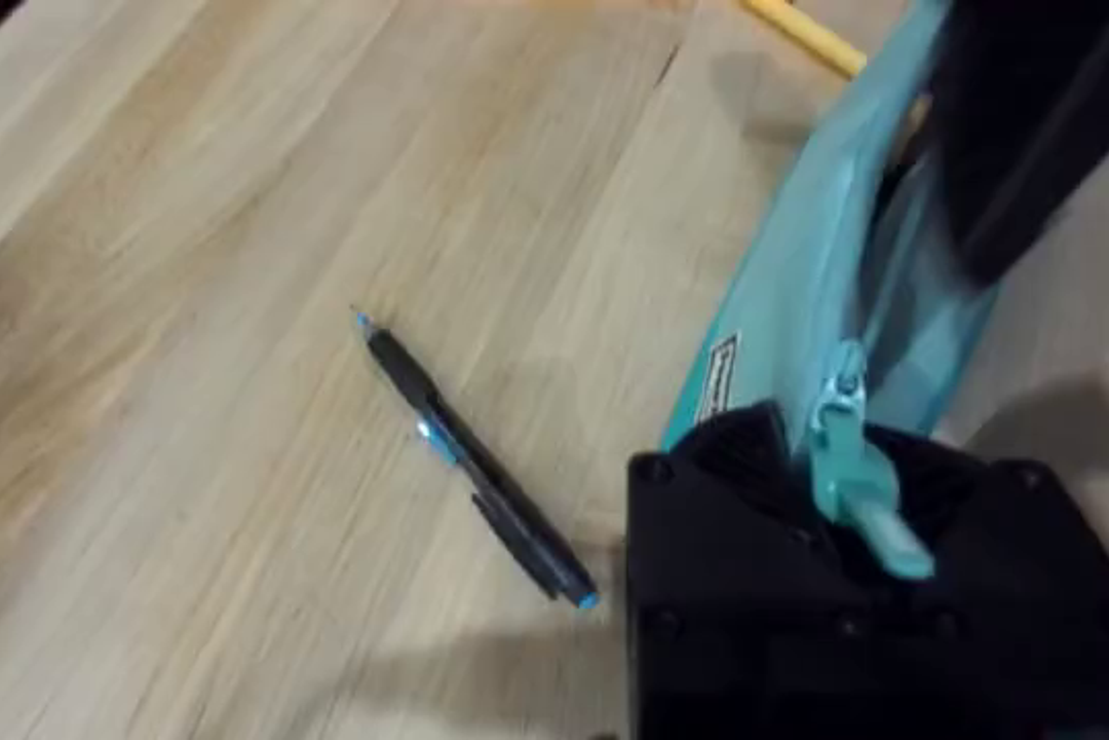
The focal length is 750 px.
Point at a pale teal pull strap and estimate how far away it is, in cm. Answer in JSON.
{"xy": [861, 469], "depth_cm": 16.8}
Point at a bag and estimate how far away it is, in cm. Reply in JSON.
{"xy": [785, 309], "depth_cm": 19.6}
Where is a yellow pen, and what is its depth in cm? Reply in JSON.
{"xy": [806, 31], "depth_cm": 34.6}
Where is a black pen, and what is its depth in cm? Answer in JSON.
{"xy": [477, 469], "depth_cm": 26.6}
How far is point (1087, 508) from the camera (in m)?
0.26
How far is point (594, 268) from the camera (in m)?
0.31
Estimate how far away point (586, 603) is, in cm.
24.8
